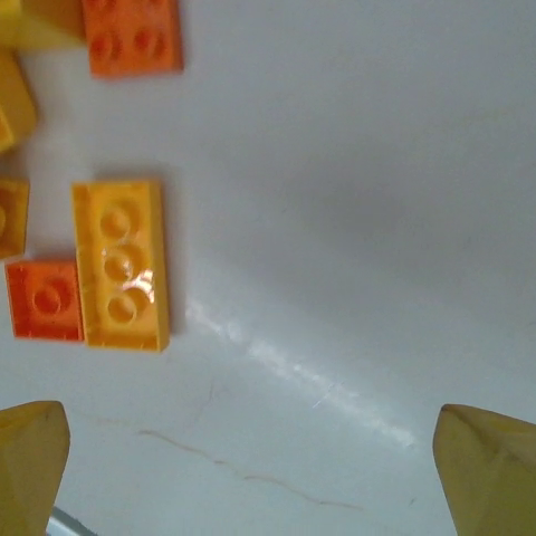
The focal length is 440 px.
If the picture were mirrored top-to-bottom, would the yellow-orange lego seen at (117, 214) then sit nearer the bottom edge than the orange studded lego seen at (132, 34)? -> no
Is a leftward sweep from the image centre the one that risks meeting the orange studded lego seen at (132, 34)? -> yes
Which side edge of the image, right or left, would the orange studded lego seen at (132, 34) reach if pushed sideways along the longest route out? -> right
